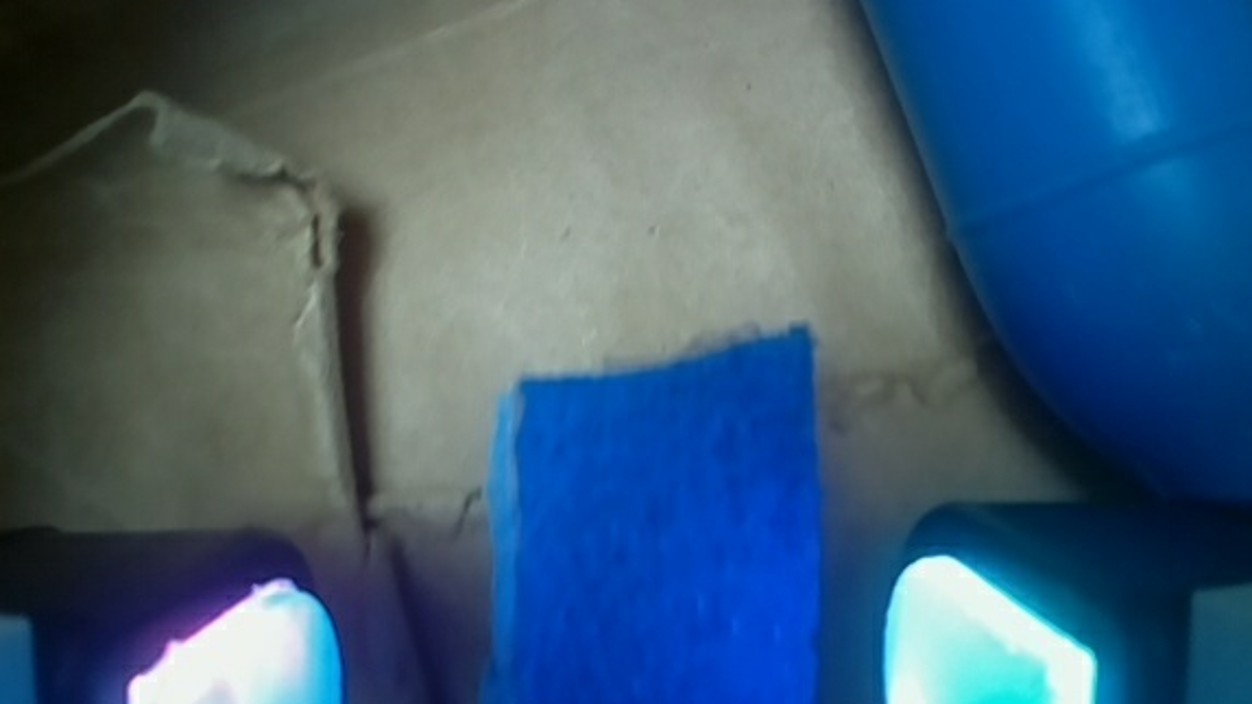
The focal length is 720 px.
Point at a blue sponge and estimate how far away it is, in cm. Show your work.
Position in the image: (651, 589)
Endpoints: (494, 583), (821, 583)
Apparent size = 821 - 494 = 327 px
True size: about 2.9 cm
Distance = focal length * true size / apparent size = 720 * 2.9 / 327 = 6.4 cm
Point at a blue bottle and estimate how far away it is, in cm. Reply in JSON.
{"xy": [1102, 118], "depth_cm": 5.6}
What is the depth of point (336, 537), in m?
0.087
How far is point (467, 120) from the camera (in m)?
0.092
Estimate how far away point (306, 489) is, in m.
0.088
